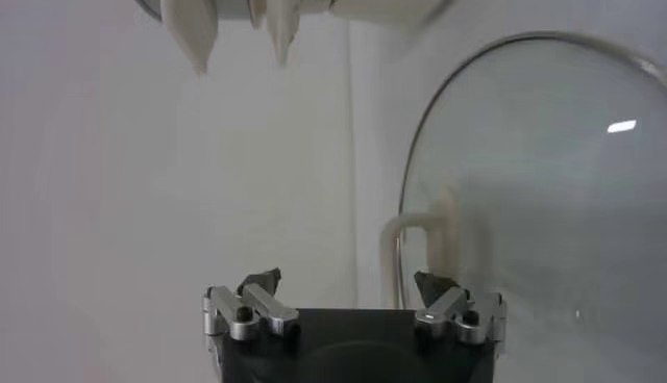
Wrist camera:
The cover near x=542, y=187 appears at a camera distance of 181 mm.
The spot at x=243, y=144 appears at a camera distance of 547 mm.
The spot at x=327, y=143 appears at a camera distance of 568 mm.
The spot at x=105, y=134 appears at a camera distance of 514 mm.
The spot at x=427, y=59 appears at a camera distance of 296 mm.
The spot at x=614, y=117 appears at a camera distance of 143 mm.
